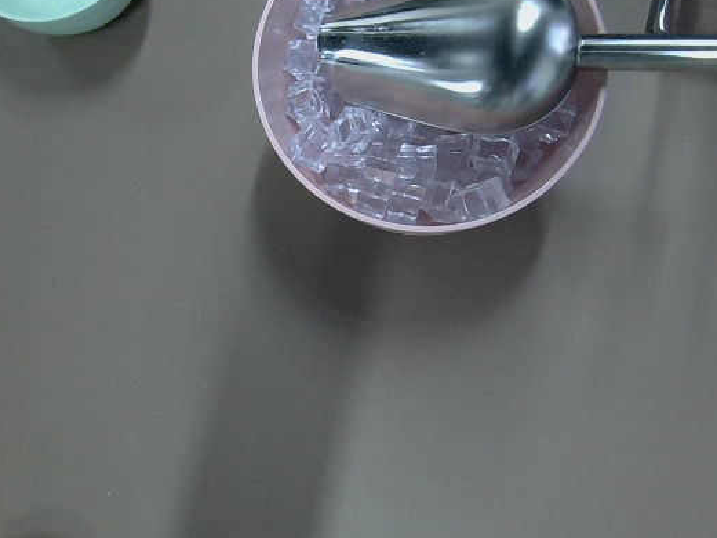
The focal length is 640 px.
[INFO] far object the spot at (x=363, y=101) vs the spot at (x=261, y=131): The spot at (x=261, y=131).
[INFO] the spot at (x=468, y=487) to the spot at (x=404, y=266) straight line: 15cm.
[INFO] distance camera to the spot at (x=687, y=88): 45cm.
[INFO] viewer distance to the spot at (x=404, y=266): 43cm.
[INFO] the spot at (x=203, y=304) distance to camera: 43cm.
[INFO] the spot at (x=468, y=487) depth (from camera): 41cm.
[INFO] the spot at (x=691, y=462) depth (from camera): 40cm.
